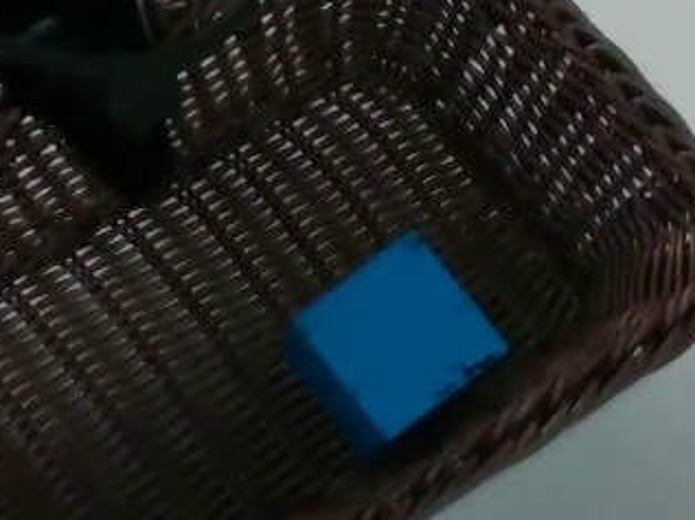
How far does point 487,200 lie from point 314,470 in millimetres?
130

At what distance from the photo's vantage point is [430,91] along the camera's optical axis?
0.53m

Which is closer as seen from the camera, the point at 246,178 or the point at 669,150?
the point at 669,150

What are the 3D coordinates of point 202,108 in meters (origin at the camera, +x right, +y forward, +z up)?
(-0.053, 0.496, 0.056)

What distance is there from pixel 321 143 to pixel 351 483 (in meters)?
0.15

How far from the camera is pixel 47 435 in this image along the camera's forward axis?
462 millimetres

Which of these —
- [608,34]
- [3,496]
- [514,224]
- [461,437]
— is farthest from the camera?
[608,34]

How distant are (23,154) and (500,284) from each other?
0.589ft

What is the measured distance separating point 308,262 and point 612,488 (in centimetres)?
13.7

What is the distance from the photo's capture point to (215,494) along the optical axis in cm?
45.3

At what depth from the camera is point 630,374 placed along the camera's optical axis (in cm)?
41.0

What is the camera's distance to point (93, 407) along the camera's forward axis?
0.47 metres

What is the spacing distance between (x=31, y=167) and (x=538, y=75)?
182 millimetres

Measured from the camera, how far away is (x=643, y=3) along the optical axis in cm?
58.4

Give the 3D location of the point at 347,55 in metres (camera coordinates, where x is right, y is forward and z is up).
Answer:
(0.000, 0.528, 0.079)

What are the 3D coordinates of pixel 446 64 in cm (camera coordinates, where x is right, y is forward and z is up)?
(3.7, 52.3, 7.4)

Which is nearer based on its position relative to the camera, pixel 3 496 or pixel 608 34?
pixel 3 496

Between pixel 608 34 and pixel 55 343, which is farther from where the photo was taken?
pixel 608 34

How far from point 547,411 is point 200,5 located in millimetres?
183

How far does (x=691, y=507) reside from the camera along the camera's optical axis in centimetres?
46.8

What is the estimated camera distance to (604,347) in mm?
414

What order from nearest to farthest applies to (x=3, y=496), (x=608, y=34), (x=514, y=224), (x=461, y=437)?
1. (x=461, y=437)
2. (x=3, y=496)
3. (x=514, y=224)
4. (x=608, y=34)

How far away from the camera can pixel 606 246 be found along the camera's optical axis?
19.33 inches
